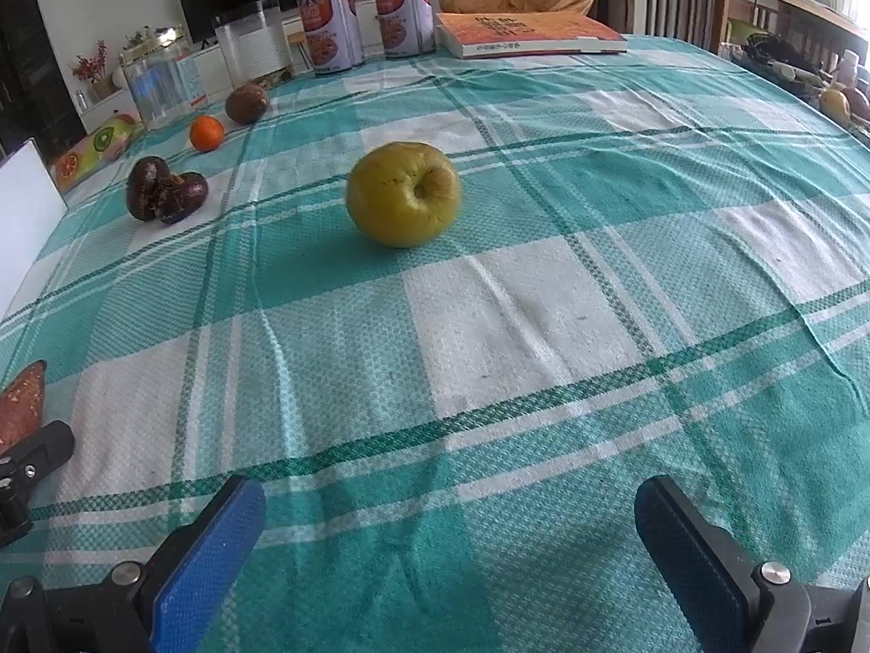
Is the yellow-green apple more than 100 millimeters wide, edge to edge? Return JSON.
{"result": false}
The yellow-green apple — depth (mm)? Return JSON.
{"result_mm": 167}
